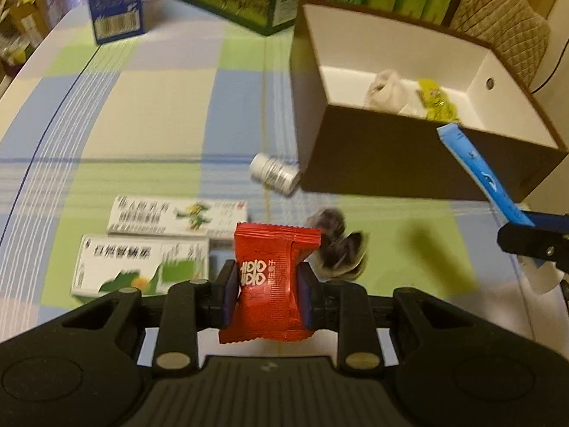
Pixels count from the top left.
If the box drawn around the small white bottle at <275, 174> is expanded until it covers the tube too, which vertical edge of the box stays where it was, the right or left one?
left

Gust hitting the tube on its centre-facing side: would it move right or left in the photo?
right

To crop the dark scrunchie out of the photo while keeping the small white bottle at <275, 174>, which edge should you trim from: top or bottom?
bottom

